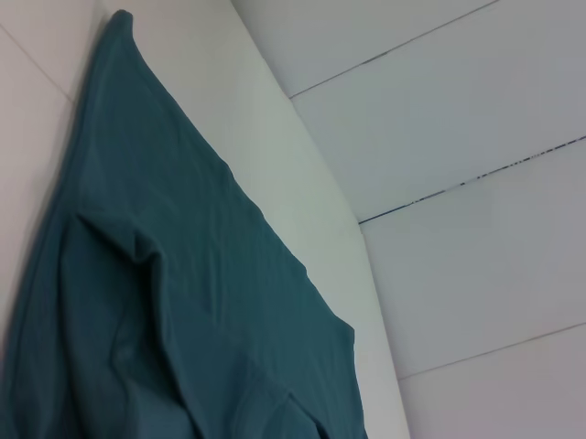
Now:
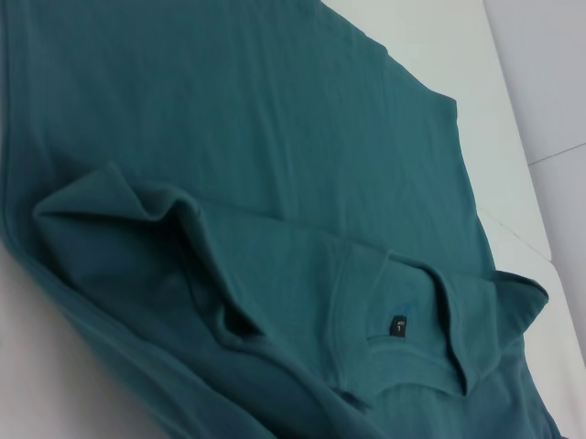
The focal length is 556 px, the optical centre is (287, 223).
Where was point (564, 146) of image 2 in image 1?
[427, 366]
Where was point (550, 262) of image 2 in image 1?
out of view
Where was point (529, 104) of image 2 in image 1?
[399, 325]
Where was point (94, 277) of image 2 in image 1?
[50, 413]
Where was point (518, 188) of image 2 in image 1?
[389, 400]
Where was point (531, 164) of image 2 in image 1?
[400, 379]
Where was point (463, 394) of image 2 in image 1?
out of view
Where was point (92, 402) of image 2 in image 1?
out of view
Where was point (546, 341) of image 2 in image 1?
out of view
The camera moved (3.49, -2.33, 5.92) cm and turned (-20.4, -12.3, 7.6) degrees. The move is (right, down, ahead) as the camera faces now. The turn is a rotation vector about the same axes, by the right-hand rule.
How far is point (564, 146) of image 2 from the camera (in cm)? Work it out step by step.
In image 1: (427, 366)
Lens distortion: small
With the camera's turn undone = (427, 366) rotated by (20.4, 12.3, -7.6) degrees = (565, 139)
Disparity in y = 139 - 146 = -7 px, too small to triangulate
Depth by eye ≈ 90.3 cm
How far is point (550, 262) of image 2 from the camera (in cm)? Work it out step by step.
In image 1: out of view, so can't triangulate
Depth by eye ≈ 87.2 cm
